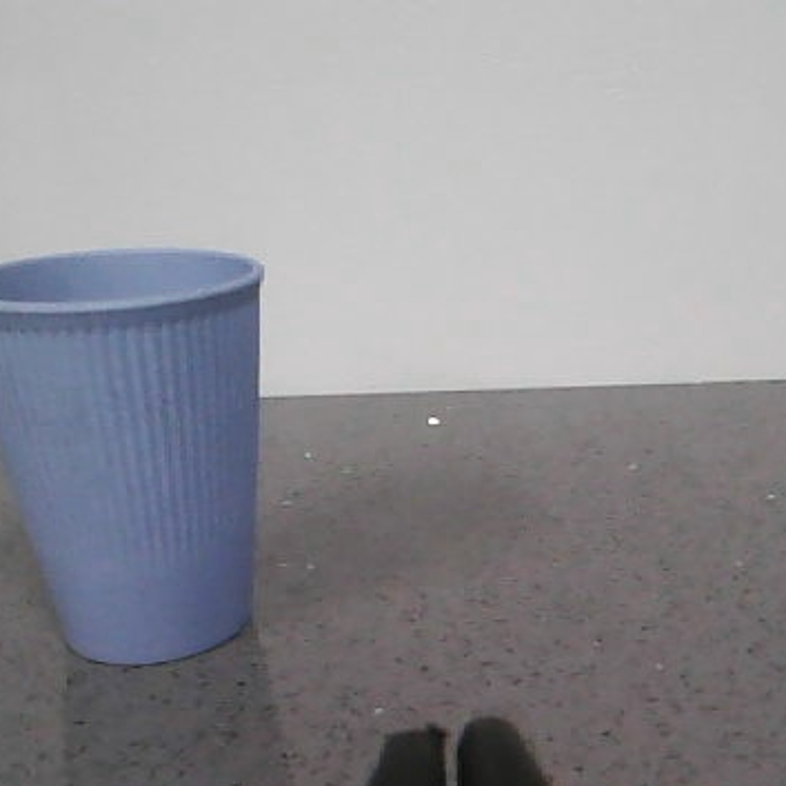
Prompt: Let's figure out how wide the light blue ribbed cup is. In inches, please.
Response: 2.7 inches

Prompt: Along the viewing direction, how far away is the light blue ribbed cup? In inches, please.
Response: 10.6 inches

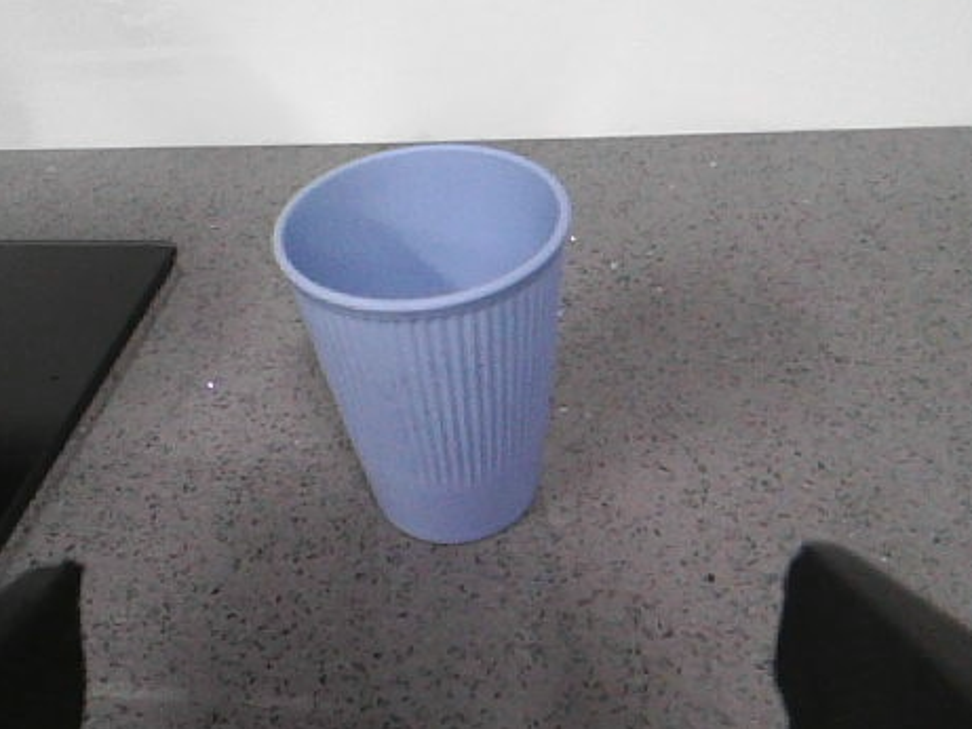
Prompt: Along the viewing direction, how far away is the light blue ribbed cup? In inches, please.
Response: 12.8 inches

